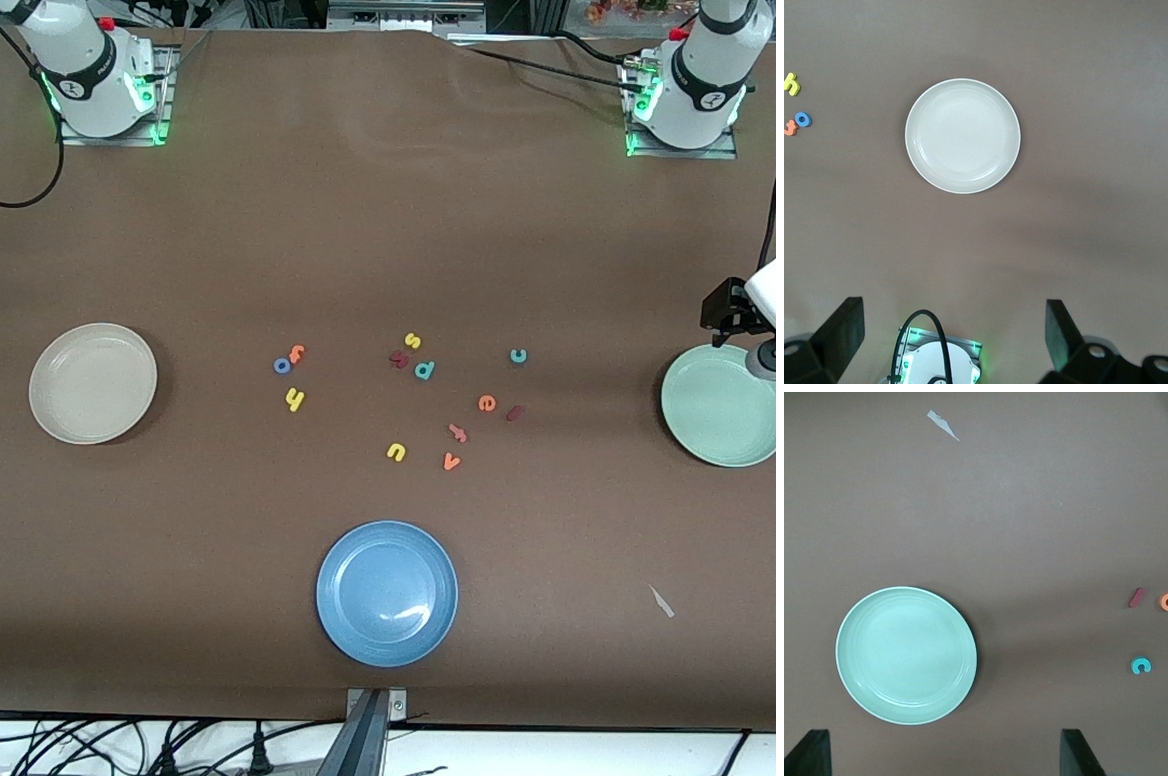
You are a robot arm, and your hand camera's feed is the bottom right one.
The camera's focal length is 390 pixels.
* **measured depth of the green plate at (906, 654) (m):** 0.554
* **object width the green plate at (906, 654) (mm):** 199
